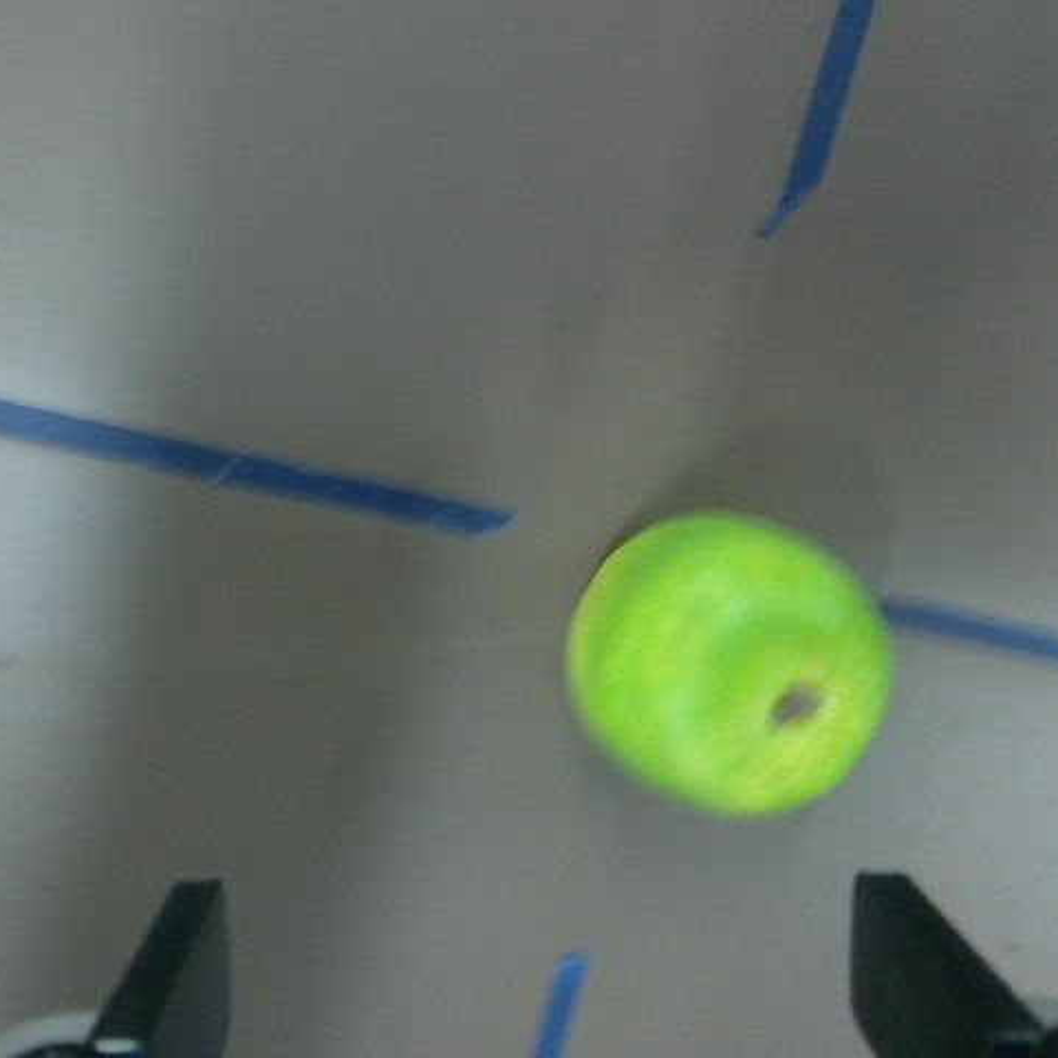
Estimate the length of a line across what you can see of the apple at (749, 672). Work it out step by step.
True size ≈ 8.8 cm
Edge pixels: (587, 591), (873, 734)
Size in the image = √((873 - 587)² + (734 - 591)²) = 320 px
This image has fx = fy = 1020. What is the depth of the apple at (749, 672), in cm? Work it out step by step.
Distance from the camera = focal length · true size / size in the image = 1020 · 8.8 / 320 = 28.1 cm
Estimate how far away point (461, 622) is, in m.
0.33
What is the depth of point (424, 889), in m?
0.35
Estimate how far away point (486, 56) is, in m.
0.29
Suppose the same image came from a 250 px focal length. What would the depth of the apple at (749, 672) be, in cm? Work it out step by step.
Distance from the camera = focal length · true size / size in the image = 250 · 8.8 / 320 = 6.9 cm
